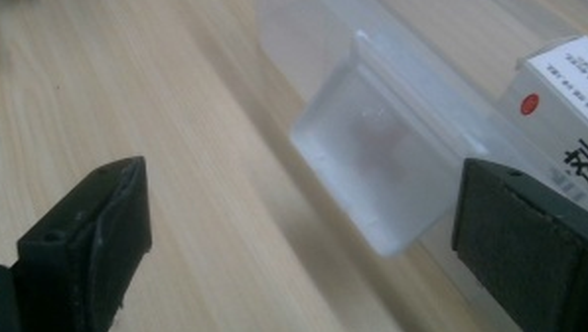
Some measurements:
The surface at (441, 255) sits 8 in from the camera.
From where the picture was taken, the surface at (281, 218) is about 9 in away.
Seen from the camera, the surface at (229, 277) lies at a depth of 8 in.
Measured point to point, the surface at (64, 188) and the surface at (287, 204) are 5 in apart.
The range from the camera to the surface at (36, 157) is 10 in.
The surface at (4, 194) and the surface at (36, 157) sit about 1 in from each other.
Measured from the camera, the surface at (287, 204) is 9 in away.
